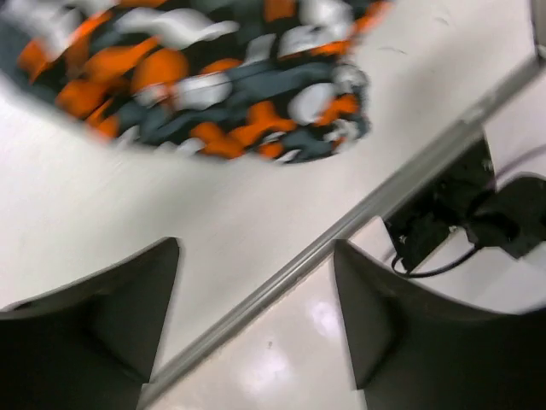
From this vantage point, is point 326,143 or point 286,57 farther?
point 326,143

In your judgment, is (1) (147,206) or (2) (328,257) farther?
(2) (328,257)

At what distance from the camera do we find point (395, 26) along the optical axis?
14.51 inches

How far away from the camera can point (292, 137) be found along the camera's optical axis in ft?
0.987

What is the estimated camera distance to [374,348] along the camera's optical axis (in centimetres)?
9.2

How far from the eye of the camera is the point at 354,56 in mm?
360

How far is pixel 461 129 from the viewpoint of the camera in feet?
1.509

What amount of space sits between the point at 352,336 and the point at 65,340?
89 millimetres

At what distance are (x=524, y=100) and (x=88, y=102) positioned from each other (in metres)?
0.571

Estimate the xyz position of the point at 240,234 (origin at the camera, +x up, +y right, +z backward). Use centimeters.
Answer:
(-2.9, -2.9, -37.0)

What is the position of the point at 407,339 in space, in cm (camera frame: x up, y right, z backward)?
(-2.8, 3.0, -7.1)

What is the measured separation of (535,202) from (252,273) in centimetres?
31.8

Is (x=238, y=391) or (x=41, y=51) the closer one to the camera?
(x=41, y=51)

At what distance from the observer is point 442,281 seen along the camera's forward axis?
21.00 inches

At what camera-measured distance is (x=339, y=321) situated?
46.8cm

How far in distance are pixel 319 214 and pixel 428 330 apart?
0.347 meters

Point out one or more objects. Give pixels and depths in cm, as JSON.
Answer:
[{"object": "shorts", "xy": [213, 86], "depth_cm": 22.7}]

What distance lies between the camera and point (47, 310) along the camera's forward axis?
0.231 feet
